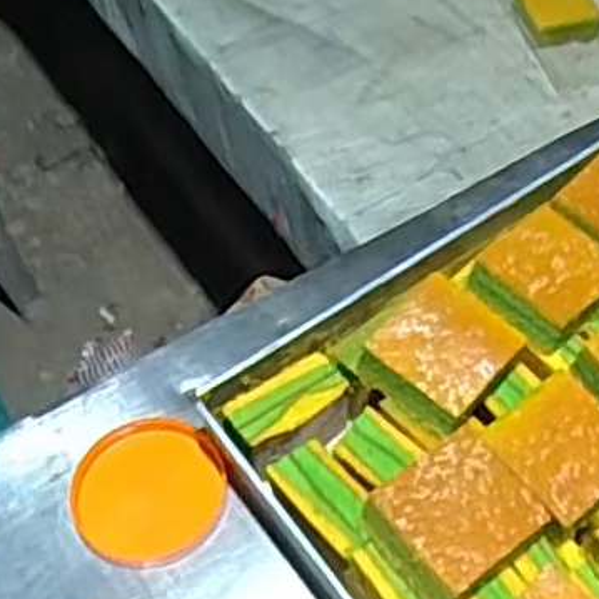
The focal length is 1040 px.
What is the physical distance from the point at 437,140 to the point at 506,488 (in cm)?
48.7

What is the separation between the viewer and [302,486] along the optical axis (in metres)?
0.609

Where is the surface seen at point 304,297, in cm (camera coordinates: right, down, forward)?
(0.4, -0.1, 78.8)

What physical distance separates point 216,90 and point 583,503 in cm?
64.3

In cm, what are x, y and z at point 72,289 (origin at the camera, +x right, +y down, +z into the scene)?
(-37.9, -1.7, 177.8)

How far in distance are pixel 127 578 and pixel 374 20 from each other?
26.48 inches

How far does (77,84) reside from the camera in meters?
1.867

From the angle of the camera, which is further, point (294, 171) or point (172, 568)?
point (294, 171)

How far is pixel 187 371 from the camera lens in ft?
2.435

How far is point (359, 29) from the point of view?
109.1 cm

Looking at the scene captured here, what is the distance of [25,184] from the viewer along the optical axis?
1.937 metres

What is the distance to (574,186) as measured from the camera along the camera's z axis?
0.689 metres

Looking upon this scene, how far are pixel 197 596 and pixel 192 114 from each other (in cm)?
64.2

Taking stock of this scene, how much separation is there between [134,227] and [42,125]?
31.3 cm

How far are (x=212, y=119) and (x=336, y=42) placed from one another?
0.153 m

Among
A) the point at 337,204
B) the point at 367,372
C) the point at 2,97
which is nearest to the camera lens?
the point at 367,372

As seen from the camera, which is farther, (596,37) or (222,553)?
(596,37)

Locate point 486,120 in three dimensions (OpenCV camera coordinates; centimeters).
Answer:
(18.3, -17.5, 100.2)

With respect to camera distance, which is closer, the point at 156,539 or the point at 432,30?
the point at 156,539

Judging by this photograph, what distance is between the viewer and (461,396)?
1.980 feet

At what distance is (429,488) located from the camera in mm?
567

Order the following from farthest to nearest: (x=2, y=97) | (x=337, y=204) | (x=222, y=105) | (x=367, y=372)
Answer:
(x=2, y=97)
(x=222, y=105)
(x=337, y=204)
(x=367, y=372)

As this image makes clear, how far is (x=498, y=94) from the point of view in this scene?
40.43 inches
